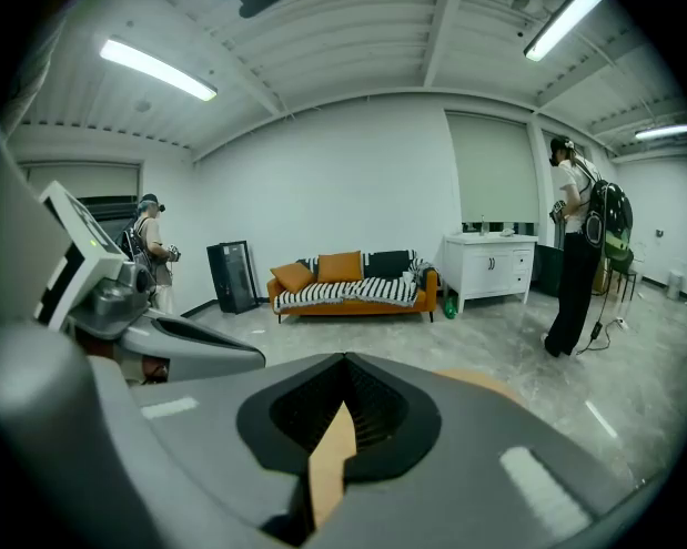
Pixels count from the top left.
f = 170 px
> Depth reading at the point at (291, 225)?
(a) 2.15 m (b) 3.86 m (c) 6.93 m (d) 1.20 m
a
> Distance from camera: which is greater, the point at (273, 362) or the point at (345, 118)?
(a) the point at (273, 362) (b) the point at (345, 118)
b
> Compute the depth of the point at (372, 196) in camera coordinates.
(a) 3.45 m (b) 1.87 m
b
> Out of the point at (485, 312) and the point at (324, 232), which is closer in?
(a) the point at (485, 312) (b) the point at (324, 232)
a
